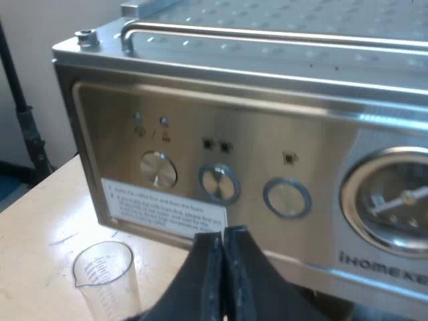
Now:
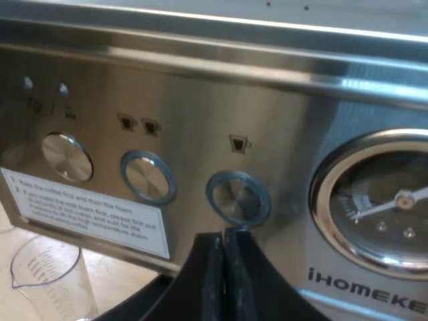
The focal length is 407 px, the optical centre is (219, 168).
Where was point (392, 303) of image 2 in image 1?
[404, 278]
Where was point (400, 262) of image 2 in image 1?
[408, 245]
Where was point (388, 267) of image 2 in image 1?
[399, 249]
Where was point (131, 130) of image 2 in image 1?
[210, 148]
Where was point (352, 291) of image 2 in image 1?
[372, 269]
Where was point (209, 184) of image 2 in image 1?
[266, 187]
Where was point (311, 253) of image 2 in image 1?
[341, 239]
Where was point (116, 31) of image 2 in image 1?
[207, 82]
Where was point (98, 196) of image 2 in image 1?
[178, 199]
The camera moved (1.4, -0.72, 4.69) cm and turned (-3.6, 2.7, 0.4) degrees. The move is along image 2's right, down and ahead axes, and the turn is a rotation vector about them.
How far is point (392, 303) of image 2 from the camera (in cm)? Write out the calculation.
Match in image 1: (404, 278)
Lens distortion: small
Without the rotation = (404, 278) rotated by (3.6, -2.7, -0.4) degrees = (379, 248)
Parallax in y = 248 - 303 = -55 px
Pixels from centre = 248 - 168 = 80 px
Depth = (focal length * move down - pixels from centre * move ahead) / parallax = (407 * (-0.72) - 80 * 4.69) / (-55) = (-293.04 - 375.2) / (-55) = -668.24 / (-55) = 12.1 cm
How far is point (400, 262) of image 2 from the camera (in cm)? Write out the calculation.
Match in image 1: (408, 245)
Lens distortion: small
Without the rotation = (408, 245) rotated by (3.6, -2.7, -0.4) degrees = (384, 216)
Parallax in y = 216 - 262 = -46 px
Pixels from centre = 216 - 168 = 48 px
Depth = (focal length * move down - pixels from centre * move ahead) / parallax = (407 * (-0.72) - 48 * 4.69) / (-46) = (-293.04 - 225.12) / (-46) = -518.16 / (-46) = 11.3 cm
